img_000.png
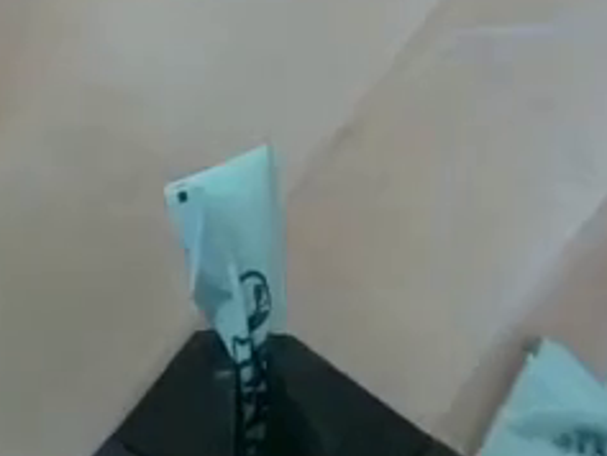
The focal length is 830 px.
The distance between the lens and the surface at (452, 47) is 0.14 m.
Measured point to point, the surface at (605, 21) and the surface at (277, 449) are 0.10 m apart.
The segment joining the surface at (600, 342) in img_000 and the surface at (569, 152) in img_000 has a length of 0.03 m.
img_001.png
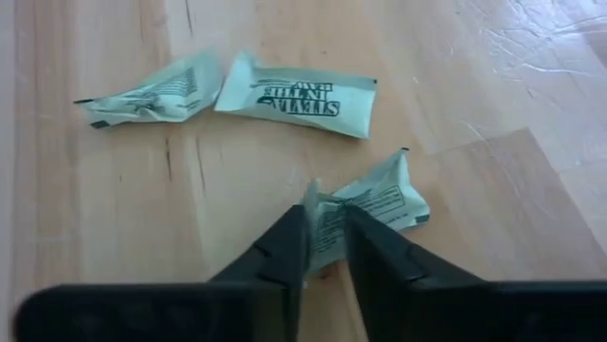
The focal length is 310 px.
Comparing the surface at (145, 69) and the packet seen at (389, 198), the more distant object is the surface at (145, 69).
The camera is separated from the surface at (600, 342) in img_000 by 0.16 m.
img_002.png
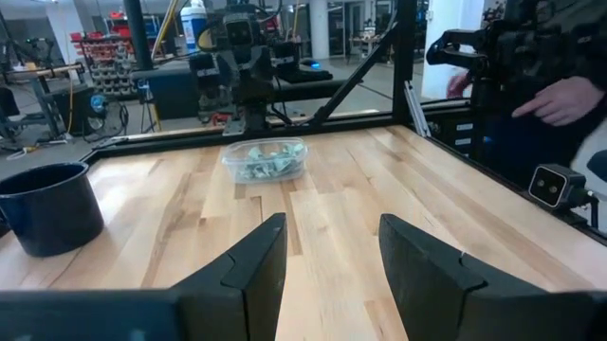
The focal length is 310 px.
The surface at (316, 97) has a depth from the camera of 1.10 m.
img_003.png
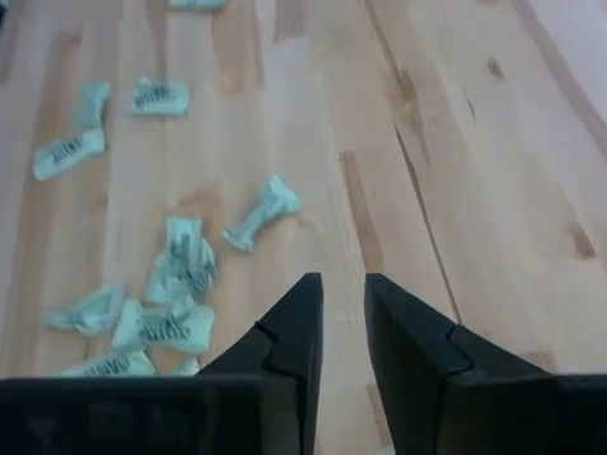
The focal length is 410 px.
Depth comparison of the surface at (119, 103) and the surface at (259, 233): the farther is the surface at (119, 103).
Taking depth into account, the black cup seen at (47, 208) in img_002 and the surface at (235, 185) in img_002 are 0.25 m apart.
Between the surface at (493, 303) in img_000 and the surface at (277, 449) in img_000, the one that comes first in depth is the surface at (277, 449) in img_000.
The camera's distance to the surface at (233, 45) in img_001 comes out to 0.14 m.
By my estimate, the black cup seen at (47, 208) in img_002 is 0.36 m from the camera.
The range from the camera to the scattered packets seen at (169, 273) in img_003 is 0.27 m.
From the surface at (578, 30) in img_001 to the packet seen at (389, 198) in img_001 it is 0.12 m.
